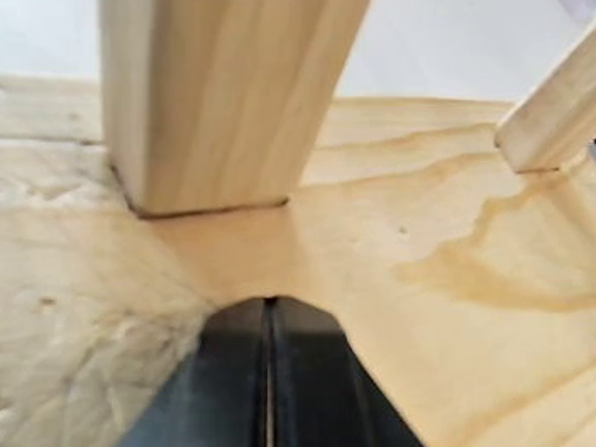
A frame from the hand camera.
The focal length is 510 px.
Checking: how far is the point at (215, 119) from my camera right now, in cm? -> 9.7 cm
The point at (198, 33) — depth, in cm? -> 8.4 cm
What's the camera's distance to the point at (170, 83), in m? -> 0.088 m
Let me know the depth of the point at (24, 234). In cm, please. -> 8.8 cm
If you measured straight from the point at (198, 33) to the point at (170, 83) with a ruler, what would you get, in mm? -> 9 mm
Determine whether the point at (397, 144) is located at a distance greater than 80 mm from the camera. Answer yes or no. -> Yes
